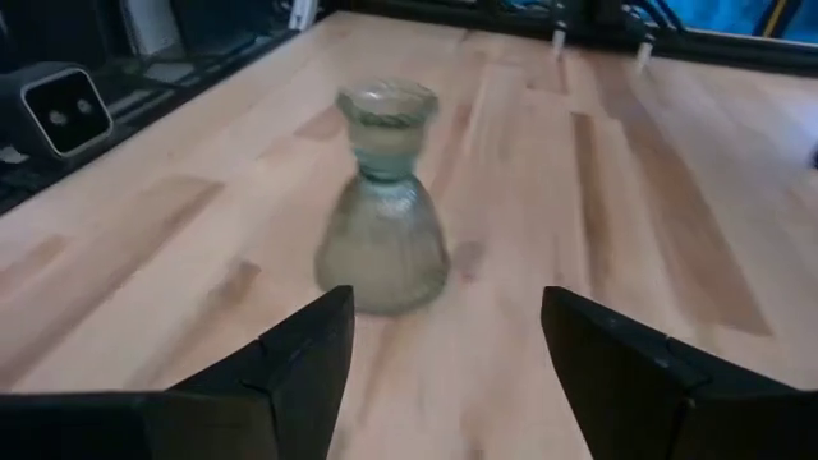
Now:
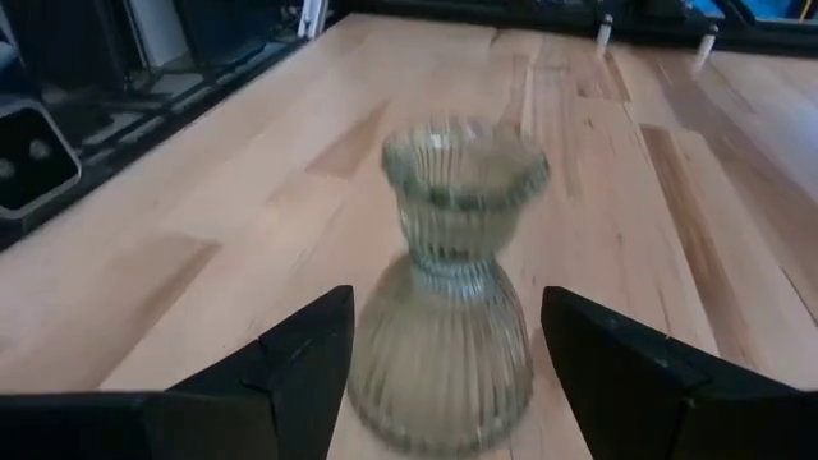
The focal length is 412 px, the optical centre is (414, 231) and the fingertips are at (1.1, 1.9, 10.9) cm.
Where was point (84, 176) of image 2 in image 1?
[114, 132]
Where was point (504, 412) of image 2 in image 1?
[420, 286]
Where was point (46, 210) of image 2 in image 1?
[85, 155]
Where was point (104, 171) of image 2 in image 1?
[127, 130]
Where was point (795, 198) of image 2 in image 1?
[678, 171]
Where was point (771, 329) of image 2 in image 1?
[631, 272]
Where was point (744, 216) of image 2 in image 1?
[635, 181]
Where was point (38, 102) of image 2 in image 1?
[84, 69]
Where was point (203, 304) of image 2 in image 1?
[212, 223]
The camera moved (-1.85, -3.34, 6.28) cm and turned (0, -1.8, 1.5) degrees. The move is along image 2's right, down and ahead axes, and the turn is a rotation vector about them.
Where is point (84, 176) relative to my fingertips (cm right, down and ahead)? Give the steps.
Match in image 1: (114, 132)
Lens distortion: small
With the camera's turn undone = (114, 132) rotated by (0, 1.8, -1.5) degrees = (131, 142)
Shift in x = 131 - 84 = 47 px
Pixels from centre = 131 - 414 = -283 px
Depth = (focal length × move right - pixels from centre × move ahead) / shift = (412 × (-1.85) - (-283) × 6.28) / 47 = (-762.2 - (-1777.24)) / 47 = 1015.04 / 47 = 21.6 cm
Right of the camera ≈ -17.5 cm
Down from the camera ≈ -2.9 cm
From the fingertips = (right, down, depth) - fingertips = (-17.5, -2.9, 21.6) - (1.1, 1.9, 10.9) = (-18.6, -4.8, 10.7) cm
Would closing now pinch that exact spot? no
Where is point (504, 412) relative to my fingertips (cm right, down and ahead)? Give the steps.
Match in image 1: (420, 286)
Lens distortion: small
With the camera's turn undone = (420, 286) rotated by (0, 1.8, -1.5) degrees = (434, 286)
Shift in y = 286 - 412 = -126 px
Pixels from centre = 286 - 231 = 55 px
Depth = (focal length × move down - pixels from centre × move ahead) / shift = (412 × (-3.34) - 55 × 6.28) / (-126) = (-1376.08 - 345.4) / (-126) = -1721.48 / (-126) = 13.7 cm
Right of the camera = (x - centre x) × depth / focal length = (504 - 414) × 13.7 / 412 = 3.0 cm
Down from the camera = (y - centre y) × depth / focal length = (412 - 231) × 13.7 / 412 = 6.0 cm
From the fingertips = (right, down, depth) - fingertips = (3.0, 6.0, 13.7) - (1.1, 1.9, 10.9) = (1.9, 4.1, 2.8) cm
Would closing now pinch that exact spot? no
